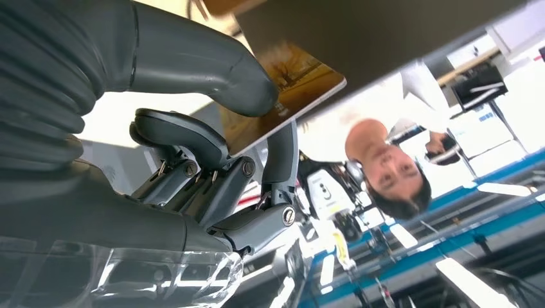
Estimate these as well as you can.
From point [446, 41], how far is point [326, 40] in meters? Reply in plain English.
The vector from point [446, 41] to point [326, 40] has a length of 0.106 m.
If I'm looking through this camera, how far away is point [446, 41] in meters? Reply in plain English.
Looking through the camera, point [446, 41] is about 0.243 m away.
Can you tell how far point [326, 40] is from the camera in meters? Reply in plain English.
From the viewpoint of this photo, point [326, 40] is 0.274 m away.
